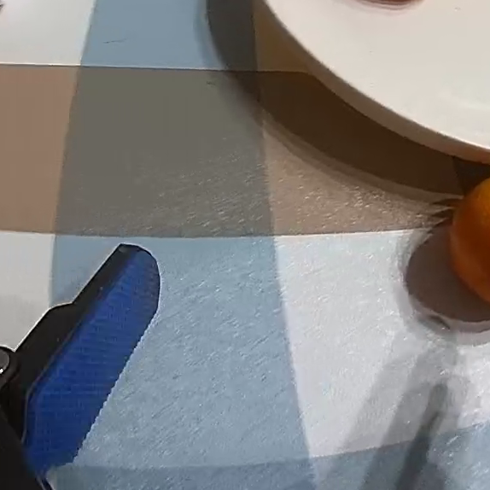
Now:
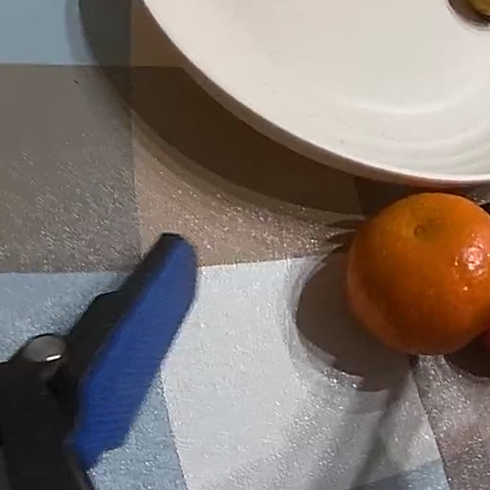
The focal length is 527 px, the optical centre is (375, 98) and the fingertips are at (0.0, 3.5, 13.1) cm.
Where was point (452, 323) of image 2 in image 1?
out of view
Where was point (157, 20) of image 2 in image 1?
[288, 31]
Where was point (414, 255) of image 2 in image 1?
out of view
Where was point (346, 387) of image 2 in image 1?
[447, 340]
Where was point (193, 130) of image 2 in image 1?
[315, 123]
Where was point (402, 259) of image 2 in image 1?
out of view
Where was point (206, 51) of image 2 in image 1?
[328, 57]
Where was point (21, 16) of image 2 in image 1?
[155, 29]
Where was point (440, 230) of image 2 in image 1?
out of view
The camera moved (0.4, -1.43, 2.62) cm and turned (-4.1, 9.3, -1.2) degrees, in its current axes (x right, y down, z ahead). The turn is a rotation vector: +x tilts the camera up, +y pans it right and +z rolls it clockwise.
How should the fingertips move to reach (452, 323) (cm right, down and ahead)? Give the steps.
Same point in image 1: out of view, so can't triangulate
Depth by eye ≈ 11.1 cm
Right of the camera ≈ 1.8 cm
Down from the camera ≈ 5.1 cm
From the fingertips = (right, down, depth) - fingertips = (1.8, 5.1, 11.1) - (0.0, 3.5, 13.1) = (1.8, 1.6, -2.0) cm
Between the fingers? maybe
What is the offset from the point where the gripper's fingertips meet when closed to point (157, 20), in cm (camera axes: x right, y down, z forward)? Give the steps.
Same point in image 1: (288, 31)
Lens distortion: too large to triangulate
Depth by eye ≈ 12.9 cm
Right of the camera ≈ -5.7 cm
Down from the camera ≈ -2.1 cm
From the fingertips = (right, down, depth) - fingertips = (-5.7, -2.1, 12.9) - (0.0, 3.5, 13.1) = (-5.7, -5.6, -0.2) cm
Between the fingers? no
